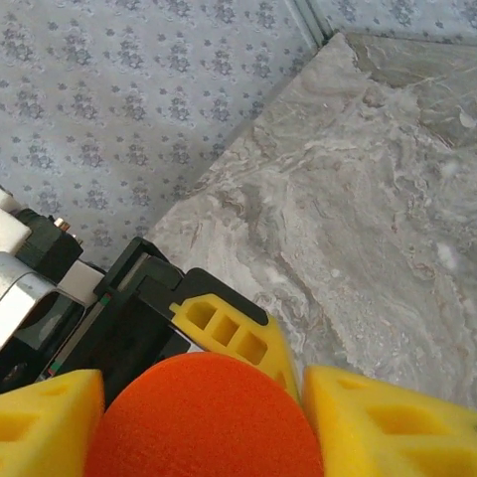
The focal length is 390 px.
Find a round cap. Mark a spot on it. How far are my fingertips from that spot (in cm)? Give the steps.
Where the fingertips would meet: pixel (202, 385), depth ≈ 9.3 cm
Round cap: pixel (202, 416), depth ≈ 7.7 cm
Forward = object depth - fingertip depth = 7.7 - 9.3 = -1.6 cm
Right of the fingertips ≈ 0.0 cm
Down from the fingertips ≈ 0.0 cm
Straight-line distance = √(forward² + right² + down²) = √((-1.6)² + 0.0² + 0.0²) = 1.6 cm
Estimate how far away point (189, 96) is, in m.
0.726
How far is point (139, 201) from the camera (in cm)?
78.8
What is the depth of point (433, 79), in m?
0.514
